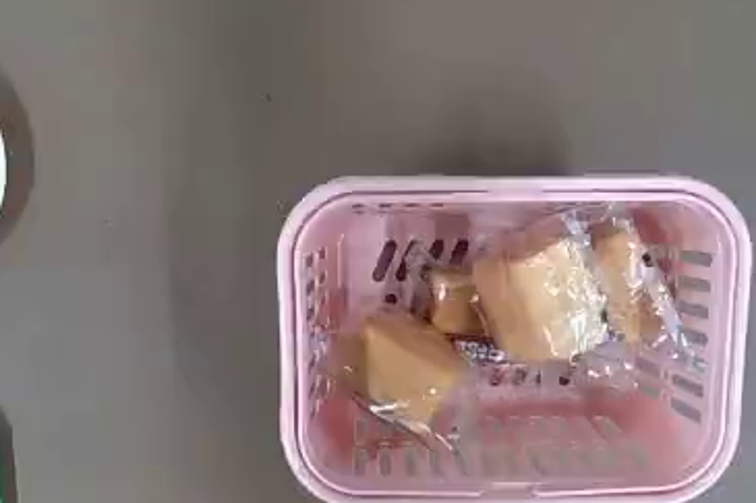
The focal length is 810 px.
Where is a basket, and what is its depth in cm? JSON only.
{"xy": [506, 456], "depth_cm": 55.1}
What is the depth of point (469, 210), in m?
0.610
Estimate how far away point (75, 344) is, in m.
0.631
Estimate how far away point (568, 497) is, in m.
0.495
